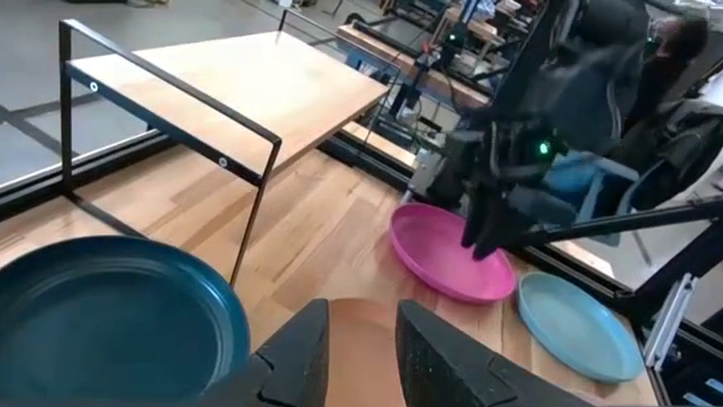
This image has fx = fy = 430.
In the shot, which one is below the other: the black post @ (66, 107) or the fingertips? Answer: The fingertips
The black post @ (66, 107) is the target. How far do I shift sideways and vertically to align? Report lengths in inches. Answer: 9.7 in left; 1.6 in up
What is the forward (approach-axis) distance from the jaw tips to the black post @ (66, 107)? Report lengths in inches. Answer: Around 12.1 in
